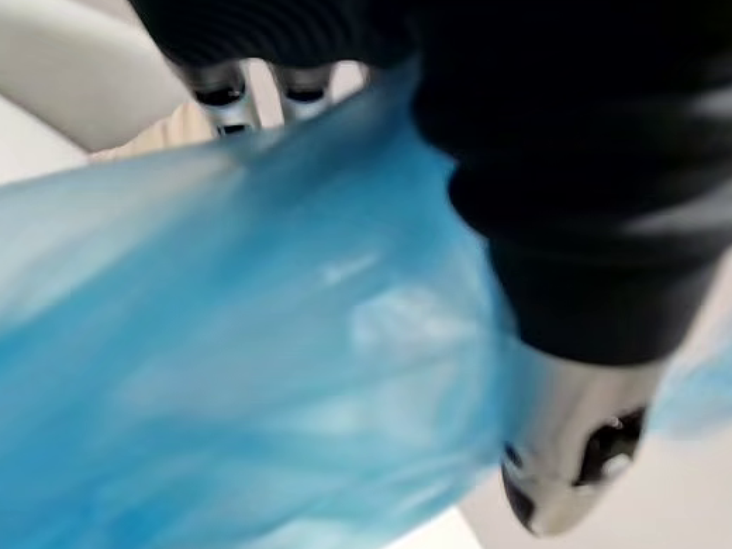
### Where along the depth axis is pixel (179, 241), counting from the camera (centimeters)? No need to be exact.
15 cm from the camera.

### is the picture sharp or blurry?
it's pretty blurry, especially across the middle.

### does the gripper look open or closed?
it looks at least partly open, with a gap between the fingers on either side.

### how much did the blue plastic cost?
can't tell from a photo

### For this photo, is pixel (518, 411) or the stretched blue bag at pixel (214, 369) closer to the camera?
It looks like pixel (518, 411) is nearer.

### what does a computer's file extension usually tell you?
it usually tells you what type of file it is, like .txt for plain text.

